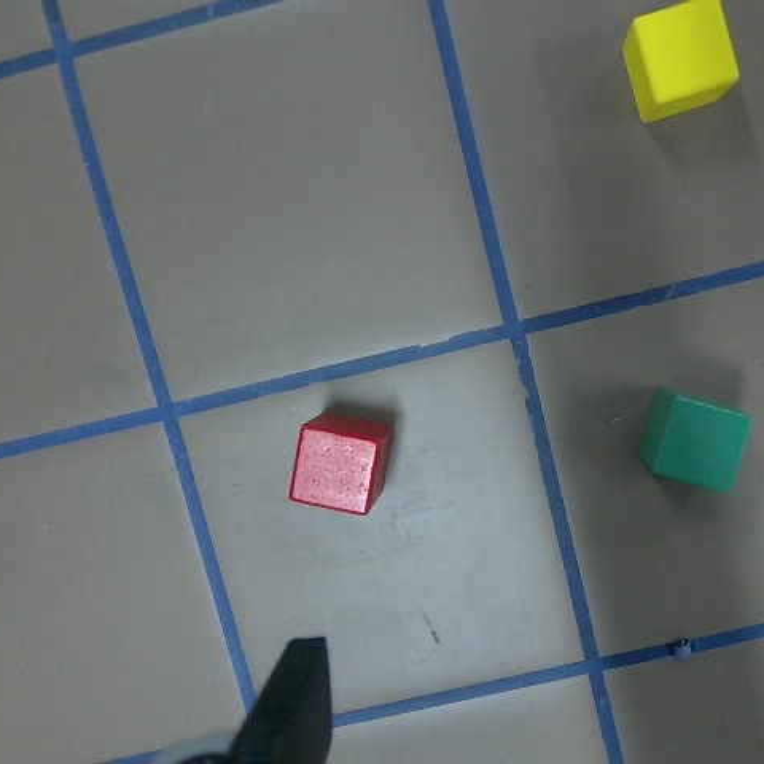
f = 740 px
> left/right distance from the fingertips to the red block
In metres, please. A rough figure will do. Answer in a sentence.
The side offset from the fingertips to the red block works out to 0.10 m to the left.
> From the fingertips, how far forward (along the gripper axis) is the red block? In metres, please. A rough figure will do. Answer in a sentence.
The remaining forward travel before the fingers are even with the red block is 0.28 m.
